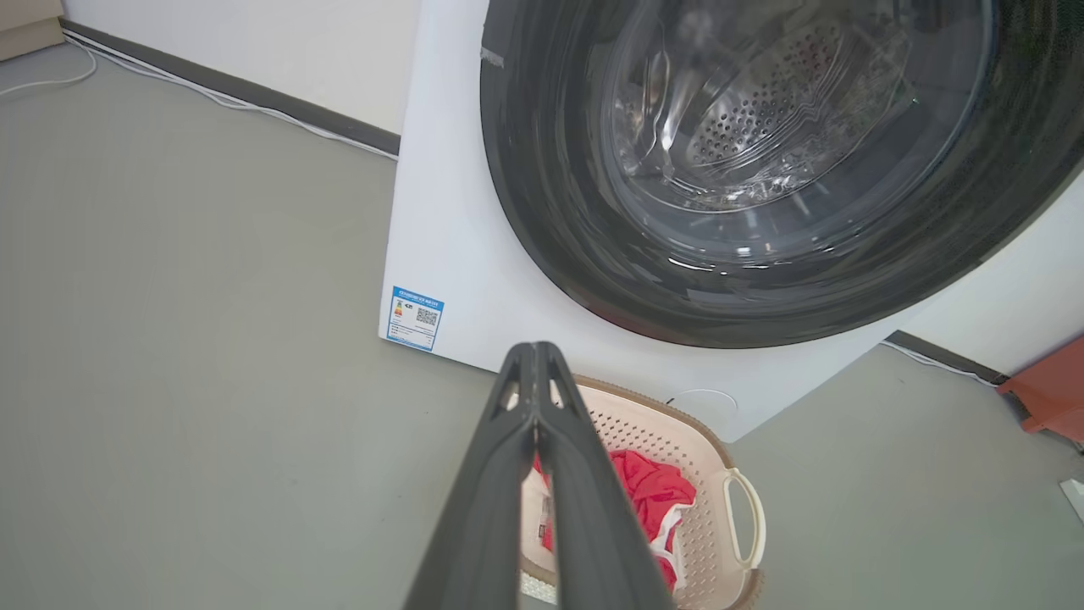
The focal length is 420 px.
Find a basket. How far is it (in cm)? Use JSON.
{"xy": [641, 426], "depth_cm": 61.0}
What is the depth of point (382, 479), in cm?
53.3
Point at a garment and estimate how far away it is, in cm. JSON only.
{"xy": [660, 492], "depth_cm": 54.2}
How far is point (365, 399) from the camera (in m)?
0.600
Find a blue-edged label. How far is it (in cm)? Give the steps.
Location: (416, 310)
Edges: (390, 313), (438, 325)
Span in pixels = √((438 − 390)² + (325 − 313)²) = 49 px
Physical span ≈ 6.7 cm
Depth = focal length × physical span ÷ span in pixels = 420 × 6.7 ÷ 49 = 57.4 cm
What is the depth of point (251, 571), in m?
0.415
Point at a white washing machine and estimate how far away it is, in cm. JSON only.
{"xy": [705, 176], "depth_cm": 45.1}
